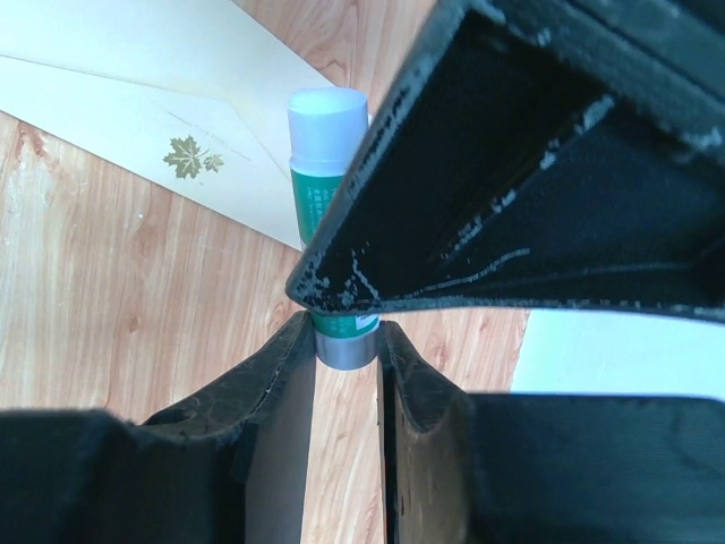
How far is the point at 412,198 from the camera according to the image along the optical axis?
85mm

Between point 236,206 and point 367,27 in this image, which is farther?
point 367,27

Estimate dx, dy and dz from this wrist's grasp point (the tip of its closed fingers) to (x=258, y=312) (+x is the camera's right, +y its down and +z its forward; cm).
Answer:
(-6.6, 1.0, 18.5)

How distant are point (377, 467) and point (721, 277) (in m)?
0.43

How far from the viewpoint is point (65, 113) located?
0.23m

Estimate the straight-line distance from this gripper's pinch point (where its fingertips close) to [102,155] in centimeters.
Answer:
17.9

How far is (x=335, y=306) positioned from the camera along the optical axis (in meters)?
0.11

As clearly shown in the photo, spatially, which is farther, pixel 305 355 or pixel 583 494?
pixel 305 355

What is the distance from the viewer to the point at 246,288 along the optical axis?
32.3 cm

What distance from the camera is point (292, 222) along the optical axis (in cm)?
33.1

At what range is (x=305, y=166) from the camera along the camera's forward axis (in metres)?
0.10

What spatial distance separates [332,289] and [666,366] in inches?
19.74

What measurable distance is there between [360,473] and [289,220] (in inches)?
10.09

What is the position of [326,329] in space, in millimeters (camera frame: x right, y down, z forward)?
(-10, 15, 131)

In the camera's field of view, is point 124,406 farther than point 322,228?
Yes

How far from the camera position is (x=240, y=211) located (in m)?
0.30

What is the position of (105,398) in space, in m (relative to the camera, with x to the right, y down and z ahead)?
(-0.150, 0.074, 0.283)

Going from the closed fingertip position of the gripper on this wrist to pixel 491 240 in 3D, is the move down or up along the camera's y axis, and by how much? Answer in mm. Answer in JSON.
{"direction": "up", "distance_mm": 23}

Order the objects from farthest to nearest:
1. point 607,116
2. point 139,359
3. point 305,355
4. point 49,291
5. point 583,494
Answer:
point 139,359 > point 49,291 > point 305,355 > point 607,116 > point 583,494

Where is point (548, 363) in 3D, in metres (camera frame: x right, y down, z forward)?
(0.222, 0.108, 0.576)

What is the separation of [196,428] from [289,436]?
3.8 cm

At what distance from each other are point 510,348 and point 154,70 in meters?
0.47

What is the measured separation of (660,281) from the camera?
0.08m

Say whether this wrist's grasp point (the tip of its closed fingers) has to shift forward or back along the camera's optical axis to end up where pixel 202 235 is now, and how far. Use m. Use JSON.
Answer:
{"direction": "forward", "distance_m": 0.145}

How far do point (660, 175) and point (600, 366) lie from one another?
52.3 centimetres

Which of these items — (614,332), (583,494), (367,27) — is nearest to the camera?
(583,494)

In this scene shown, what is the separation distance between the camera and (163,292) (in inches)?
11.36
